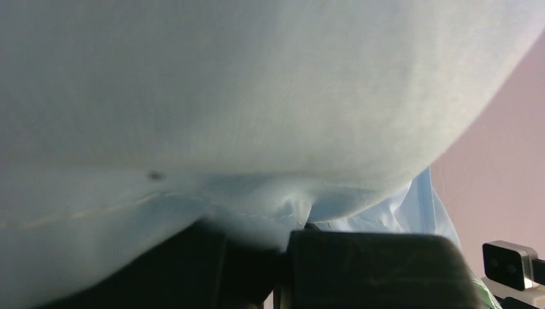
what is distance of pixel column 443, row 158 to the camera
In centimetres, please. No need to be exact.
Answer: Its depth is about 55 centimetres.
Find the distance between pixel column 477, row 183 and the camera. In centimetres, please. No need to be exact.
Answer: Close to 54 centimetres.
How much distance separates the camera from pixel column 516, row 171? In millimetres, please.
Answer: About 516 millimetres.
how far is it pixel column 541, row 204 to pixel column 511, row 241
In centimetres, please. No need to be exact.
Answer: Straight line: 9 centimetres.
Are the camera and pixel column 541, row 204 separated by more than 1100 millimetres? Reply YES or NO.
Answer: NO.
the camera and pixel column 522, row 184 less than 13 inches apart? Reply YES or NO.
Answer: NO.
